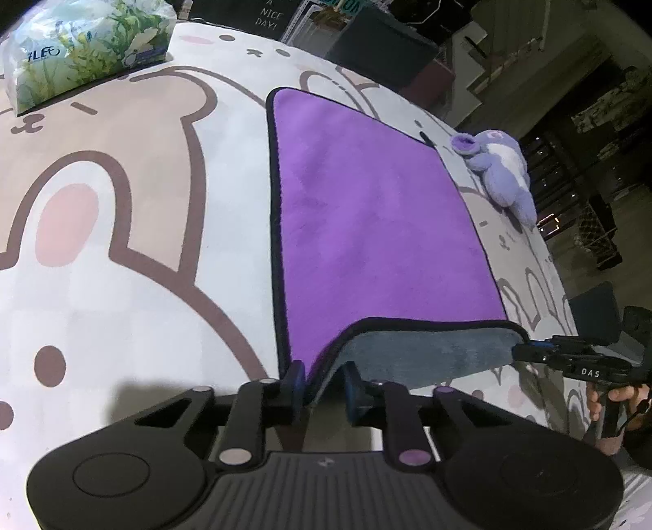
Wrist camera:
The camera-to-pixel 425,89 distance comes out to 152 centimetres.
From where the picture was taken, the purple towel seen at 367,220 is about 25 centimetres away.
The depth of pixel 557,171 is 205 centimetres.
